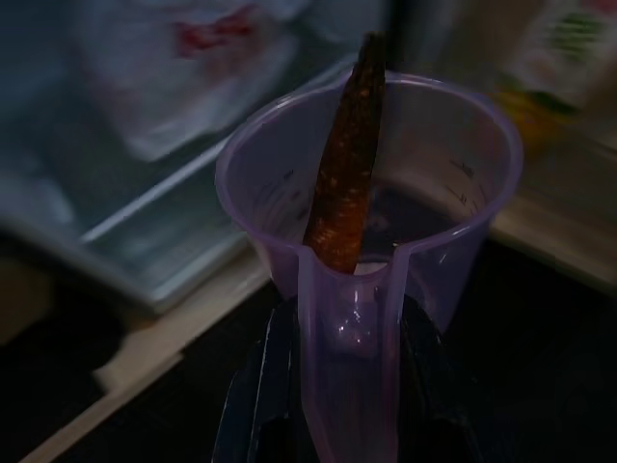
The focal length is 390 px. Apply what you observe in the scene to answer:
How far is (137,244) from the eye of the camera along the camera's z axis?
462 millimetres

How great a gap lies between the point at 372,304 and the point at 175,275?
1.665ft

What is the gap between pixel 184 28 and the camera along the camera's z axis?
385 mm

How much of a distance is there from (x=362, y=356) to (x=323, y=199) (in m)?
0.054

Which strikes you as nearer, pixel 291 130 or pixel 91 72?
pixel 291 130

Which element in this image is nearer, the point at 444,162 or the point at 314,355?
the point at 314,355

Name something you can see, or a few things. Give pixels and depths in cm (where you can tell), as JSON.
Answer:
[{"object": "brown-orange carrot-like stick", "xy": [344, 182], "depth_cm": 12.0}, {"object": "purple measuring cup", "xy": [386, 182]}]

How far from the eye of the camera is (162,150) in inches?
17.05

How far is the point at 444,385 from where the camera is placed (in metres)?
0.070

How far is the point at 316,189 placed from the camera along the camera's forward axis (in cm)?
12.9

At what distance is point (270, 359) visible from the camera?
0.248 feet

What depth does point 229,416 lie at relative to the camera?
0.222 ft

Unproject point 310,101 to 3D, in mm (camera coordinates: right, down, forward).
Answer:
(1, -43, 133)

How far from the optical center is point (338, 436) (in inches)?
3.84

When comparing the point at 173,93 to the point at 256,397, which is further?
the point at 173,93

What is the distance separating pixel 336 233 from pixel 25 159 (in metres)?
0.350

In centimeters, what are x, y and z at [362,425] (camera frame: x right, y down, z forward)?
(1.4, 5.0, 9.7)
